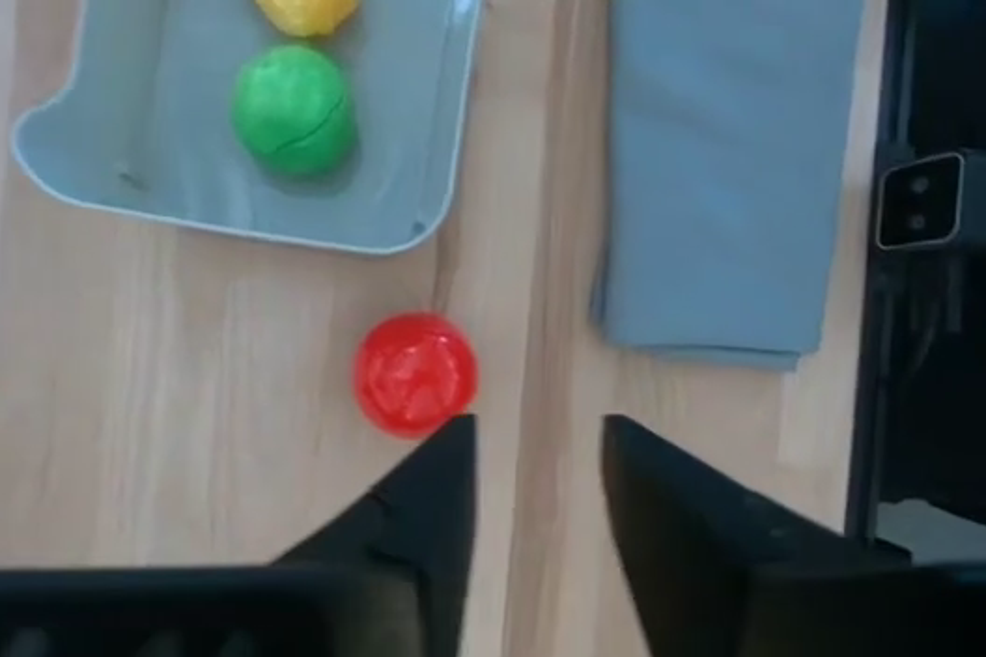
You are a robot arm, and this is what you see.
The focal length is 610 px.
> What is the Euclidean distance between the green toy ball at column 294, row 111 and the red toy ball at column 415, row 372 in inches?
4.4 inches.
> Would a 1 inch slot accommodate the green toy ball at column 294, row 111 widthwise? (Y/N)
N.
